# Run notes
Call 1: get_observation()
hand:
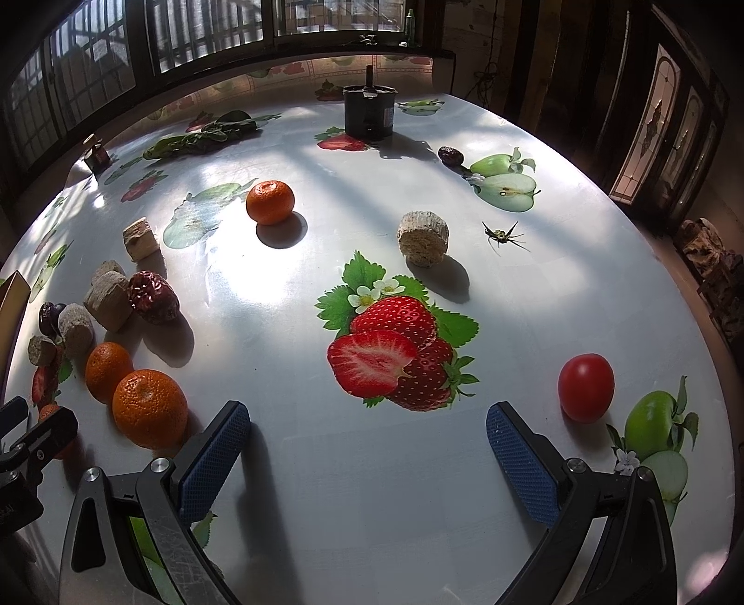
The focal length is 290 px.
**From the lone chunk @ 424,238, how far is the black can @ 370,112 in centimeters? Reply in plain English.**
21.3 cm

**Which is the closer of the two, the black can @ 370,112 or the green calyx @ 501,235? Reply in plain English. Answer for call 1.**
That's the green calyx.

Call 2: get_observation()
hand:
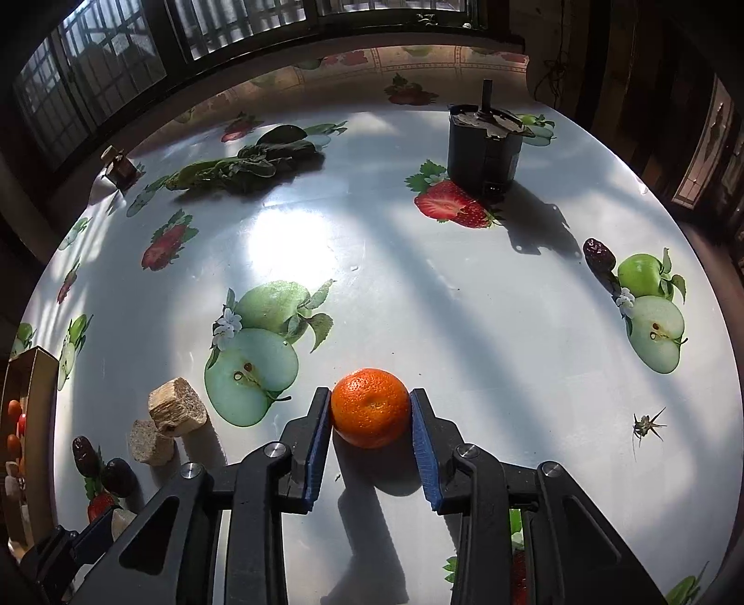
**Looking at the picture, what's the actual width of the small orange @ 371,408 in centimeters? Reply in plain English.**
3.1 cm or so.

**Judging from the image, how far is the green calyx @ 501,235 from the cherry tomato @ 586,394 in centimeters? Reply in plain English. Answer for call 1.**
Around 12.4 cm.

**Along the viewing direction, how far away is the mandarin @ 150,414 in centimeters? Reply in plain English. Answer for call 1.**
About 8.3 cm from the camera.

